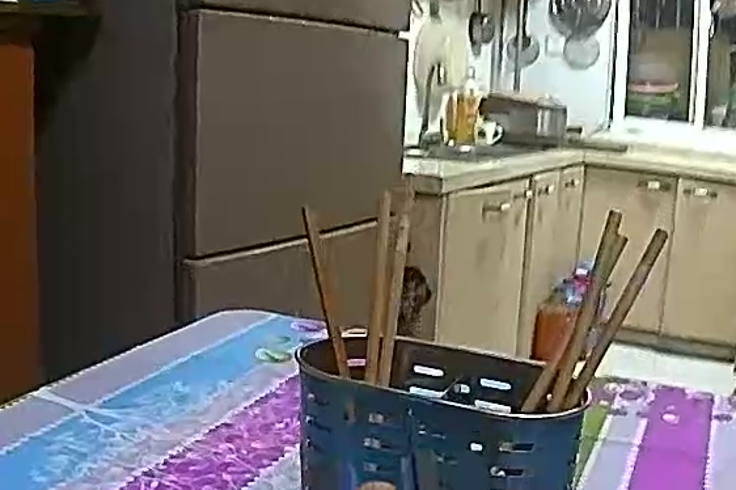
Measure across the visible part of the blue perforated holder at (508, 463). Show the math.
Real size ≈ 13.7 cm
Edges: (302, 435), (571, 486)
Apparent size = √((571 − 302)² + (486 − 435)²) = 274 px
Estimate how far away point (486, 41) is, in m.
3.385
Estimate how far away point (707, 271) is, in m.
2.997
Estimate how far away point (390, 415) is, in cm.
37.5
